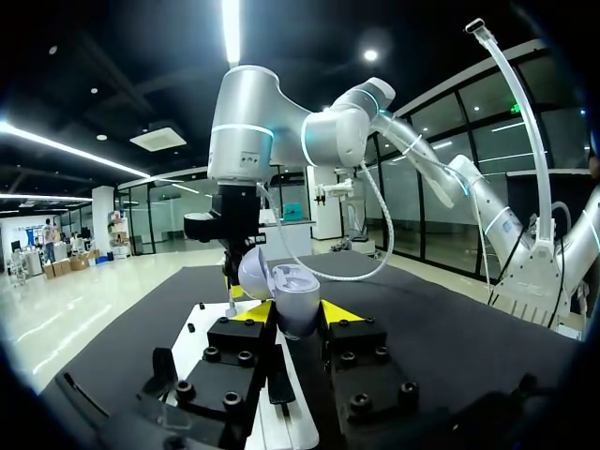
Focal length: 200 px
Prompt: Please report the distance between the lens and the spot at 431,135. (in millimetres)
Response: 2017

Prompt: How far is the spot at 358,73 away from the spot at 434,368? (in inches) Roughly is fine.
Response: 110

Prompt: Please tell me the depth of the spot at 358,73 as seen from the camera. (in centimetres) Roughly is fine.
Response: 186

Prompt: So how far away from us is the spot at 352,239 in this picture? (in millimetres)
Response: 2938

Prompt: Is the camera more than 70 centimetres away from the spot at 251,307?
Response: No

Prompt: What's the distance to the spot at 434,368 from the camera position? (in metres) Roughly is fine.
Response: 0.13

